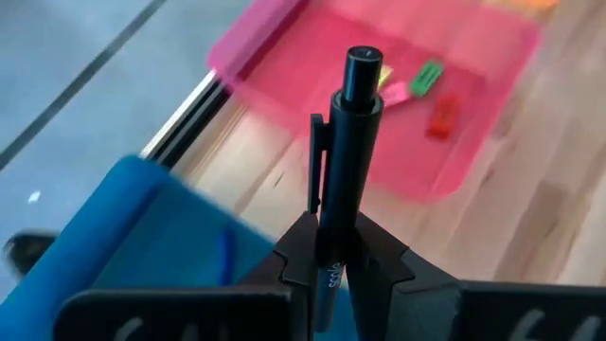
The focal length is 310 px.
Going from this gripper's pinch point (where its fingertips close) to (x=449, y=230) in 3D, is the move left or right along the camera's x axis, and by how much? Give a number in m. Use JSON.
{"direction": "right", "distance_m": 0.122}

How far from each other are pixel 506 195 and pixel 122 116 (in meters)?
1.565

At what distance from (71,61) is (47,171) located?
60.8 centimetres

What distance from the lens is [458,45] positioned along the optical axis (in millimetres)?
344

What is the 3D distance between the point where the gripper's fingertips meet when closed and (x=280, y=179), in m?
0.209

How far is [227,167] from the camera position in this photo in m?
0.326

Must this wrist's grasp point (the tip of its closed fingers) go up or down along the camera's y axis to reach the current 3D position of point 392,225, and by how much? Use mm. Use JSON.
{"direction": "down", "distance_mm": 30}

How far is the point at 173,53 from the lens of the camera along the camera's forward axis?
1505 mm

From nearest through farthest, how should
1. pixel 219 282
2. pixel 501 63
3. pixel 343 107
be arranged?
pixel 343 107, pixel 219 282, pixel 501 63

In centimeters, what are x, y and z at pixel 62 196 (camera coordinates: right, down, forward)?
(-106.0, 10.0, 132.2)

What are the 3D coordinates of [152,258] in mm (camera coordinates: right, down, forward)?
(-150, 83, 299)

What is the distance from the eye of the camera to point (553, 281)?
0.845ft

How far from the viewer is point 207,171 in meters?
0.326

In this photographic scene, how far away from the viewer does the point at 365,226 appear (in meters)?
0.090

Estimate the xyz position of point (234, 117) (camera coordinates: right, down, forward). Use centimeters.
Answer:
(-8.0, -6.2, 34.5)

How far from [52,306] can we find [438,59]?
1.500 feet

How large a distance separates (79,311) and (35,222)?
5.587ft

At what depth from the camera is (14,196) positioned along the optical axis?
1.346 m

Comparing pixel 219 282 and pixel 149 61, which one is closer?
pixel 219 282

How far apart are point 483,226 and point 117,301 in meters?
0.307

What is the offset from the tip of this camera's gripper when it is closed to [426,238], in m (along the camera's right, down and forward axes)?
(0.101, 0.040, 0.171)

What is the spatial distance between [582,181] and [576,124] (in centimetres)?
6.0

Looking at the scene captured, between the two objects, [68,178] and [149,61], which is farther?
[149,61]

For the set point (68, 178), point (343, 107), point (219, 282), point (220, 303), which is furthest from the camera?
point (68, 178)

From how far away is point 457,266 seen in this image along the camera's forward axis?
27.0 centimetres

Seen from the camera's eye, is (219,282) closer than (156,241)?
Yes

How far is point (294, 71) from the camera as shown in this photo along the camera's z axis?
0.356m
